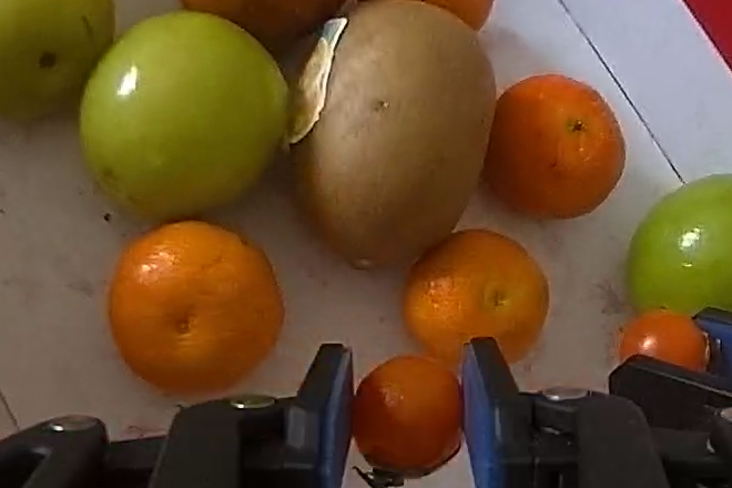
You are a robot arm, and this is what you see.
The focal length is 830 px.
Q: With y measured upward from the image's bottom edge, which of the kiwi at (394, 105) or the small orange at (196, 311) comes first when sorting by y ascending?
A: the small orange
Q: Mirror the photo across its vertical centre line. From the kiwi, which way is the small orange at (196, 311) now, left or right?
A: right
Q: If the kiwi and the small orange at (196, 311) were packed into a tray keeping their left-to-right order from the photo, which end would the kiwi go in, left or right?
A: right
